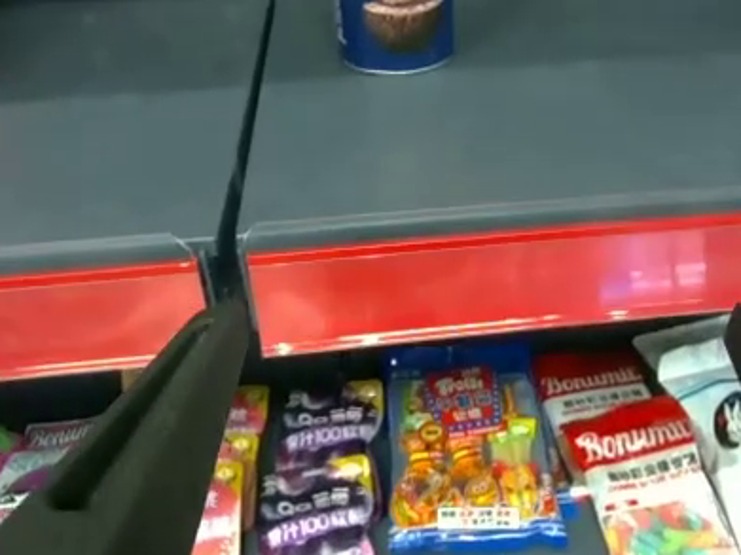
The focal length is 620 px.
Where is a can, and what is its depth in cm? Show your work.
Location: (393, 29)
Edge pixels: (338, 35), (453, 35)
Apparent size = 453 - 338 = 115 px
Physical size ~ 6.3 cm
Depth = focal length * physical size / apparent size = 620 * 6.3 / 115 = 34.0 cm
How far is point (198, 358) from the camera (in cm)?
10.2
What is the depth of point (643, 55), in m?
0.346
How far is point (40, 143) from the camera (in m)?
0.292
